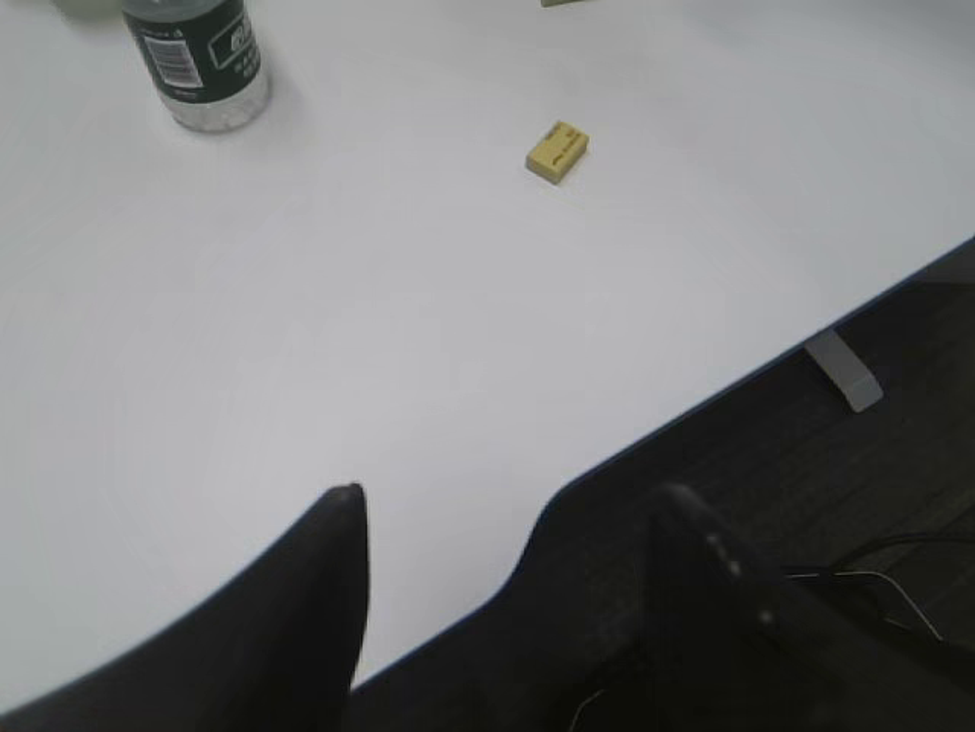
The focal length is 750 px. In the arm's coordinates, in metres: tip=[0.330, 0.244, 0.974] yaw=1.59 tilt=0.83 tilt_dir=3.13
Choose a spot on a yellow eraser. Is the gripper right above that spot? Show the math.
Yellow eraser: at (564, 145)
Going straight down, the gripper lands at: (464, 692)
Offset right in the image: about 0.043 m
Offset up in the image: about 0.250 m
Image right, in the arm's axes = (cos(yaw), sin(yaw)) = (cos(1.59), sin(1.59)) = (-0.019, 1.000)
Image up, in the arm's axes = (-sin(yaw), cos(yaw)) = (-1.000, -0.019)
Move = offset right * image right + offset up * image up = 0.043 * (-0.019, 1.000) + 0.250 * (-1.000, -0.019) = (-0.251, 0.038) m
New position = tip + move = (0.330, 0.244) + (-0.251, 0.038) = (0.079, 0.282) m
Length of the move = sqrt((-0.251)^2 + 0.038^2) = 0.254 m
Lined up (within 0.02 m)? 0.254 >= 0.02, so no
